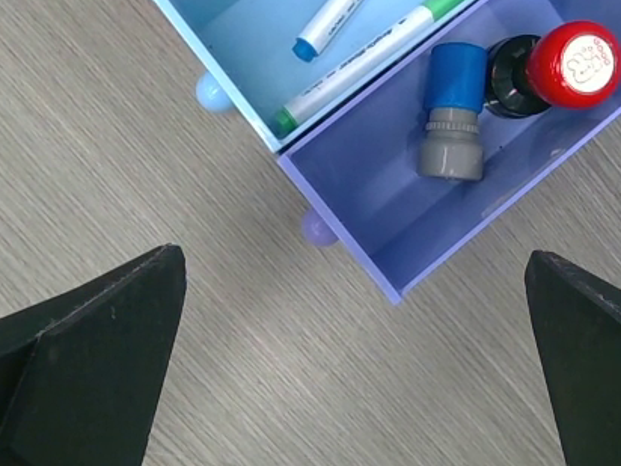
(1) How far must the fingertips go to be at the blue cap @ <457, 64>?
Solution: approx. 6 inches
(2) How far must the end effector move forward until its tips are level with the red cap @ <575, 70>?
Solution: approx. 4 inches
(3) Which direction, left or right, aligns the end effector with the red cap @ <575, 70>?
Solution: right
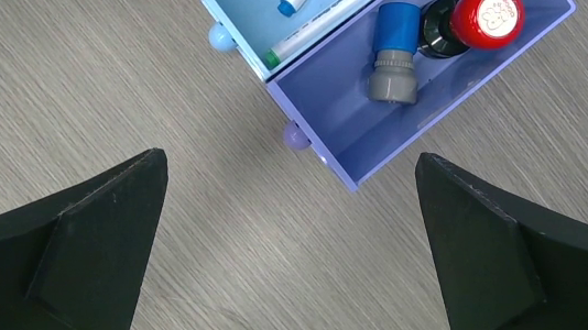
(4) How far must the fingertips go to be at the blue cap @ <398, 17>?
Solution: approx. 6 inches
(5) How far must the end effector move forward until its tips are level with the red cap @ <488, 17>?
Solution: approx. 4 inches
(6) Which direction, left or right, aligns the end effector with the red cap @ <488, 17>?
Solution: right
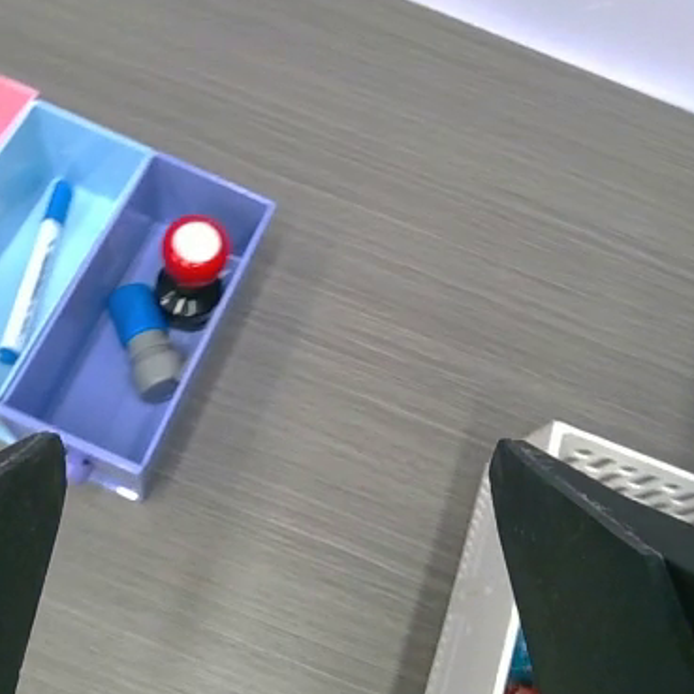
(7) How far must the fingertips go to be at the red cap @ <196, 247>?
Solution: approx. 10 inches
